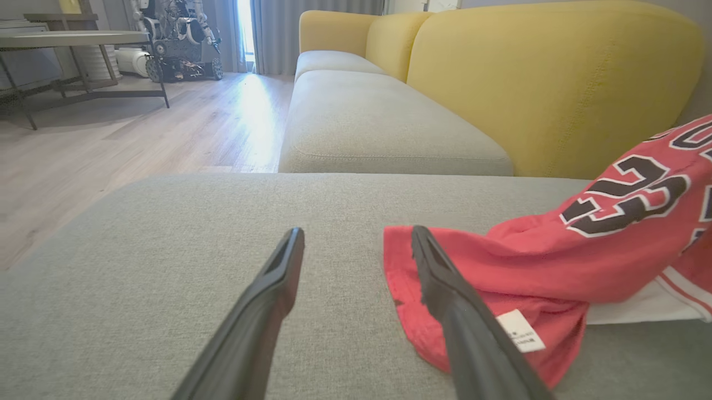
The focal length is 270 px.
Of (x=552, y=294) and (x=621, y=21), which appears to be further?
(x=621, y=21)

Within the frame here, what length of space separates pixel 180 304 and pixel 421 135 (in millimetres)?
585

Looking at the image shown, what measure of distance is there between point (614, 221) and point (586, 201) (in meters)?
0.030

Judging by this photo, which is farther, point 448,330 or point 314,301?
point 314,301

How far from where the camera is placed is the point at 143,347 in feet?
0.578

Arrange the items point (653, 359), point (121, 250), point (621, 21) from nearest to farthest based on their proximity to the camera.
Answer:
point (653, 359) → point (121, 250) → point (621, 21)

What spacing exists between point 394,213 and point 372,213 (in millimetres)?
25

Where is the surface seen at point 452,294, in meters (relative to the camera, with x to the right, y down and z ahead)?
(0.027, 0.023, 0.076)

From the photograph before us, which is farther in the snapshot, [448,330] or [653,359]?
[653,359]

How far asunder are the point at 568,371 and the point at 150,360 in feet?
0.921

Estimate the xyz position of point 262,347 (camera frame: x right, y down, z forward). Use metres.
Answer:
(-0.022, 0.033, 0.064)

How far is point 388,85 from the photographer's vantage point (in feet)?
3.786

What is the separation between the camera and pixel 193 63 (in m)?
2.660

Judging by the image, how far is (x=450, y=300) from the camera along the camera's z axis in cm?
7.7

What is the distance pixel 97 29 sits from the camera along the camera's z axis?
2121 mm

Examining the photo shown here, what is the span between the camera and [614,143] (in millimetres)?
582

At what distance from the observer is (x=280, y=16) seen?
9.925 ft

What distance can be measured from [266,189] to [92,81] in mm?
3010

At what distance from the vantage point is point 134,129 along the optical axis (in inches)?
58.12

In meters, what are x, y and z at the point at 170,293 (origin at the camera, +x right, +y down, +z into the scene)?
(-0.147, 0.065, 0.212)

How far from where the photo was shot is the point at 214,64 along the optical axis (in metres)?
2.768

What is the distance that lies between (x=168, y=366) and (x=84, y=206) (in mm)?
1076

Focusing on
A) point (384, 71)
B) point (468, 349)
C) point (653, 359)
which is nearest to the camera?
point (468, 349)
